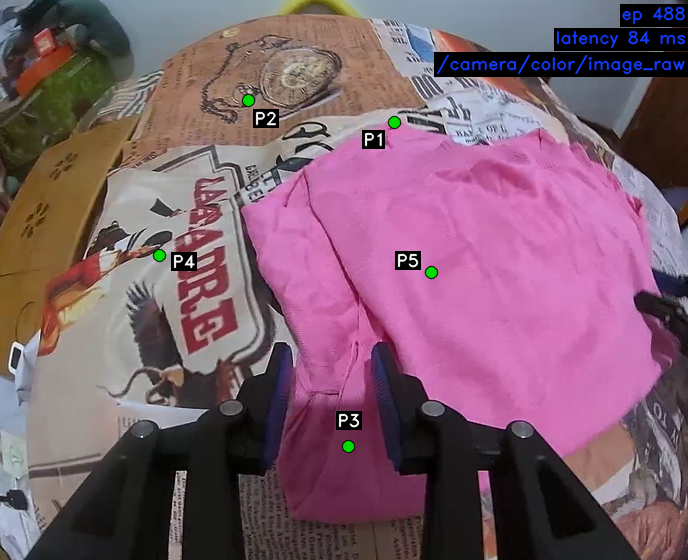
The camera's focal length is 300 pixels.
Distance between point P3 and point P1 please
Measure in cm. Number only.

27.8

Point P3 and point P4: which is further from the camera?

point P4

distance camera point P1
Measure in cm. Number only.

26.8

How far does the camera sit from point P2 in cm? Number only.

37.7

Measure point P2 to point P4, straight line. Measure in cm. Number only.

31.1

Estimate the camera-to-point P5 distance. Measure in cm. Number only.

16.8

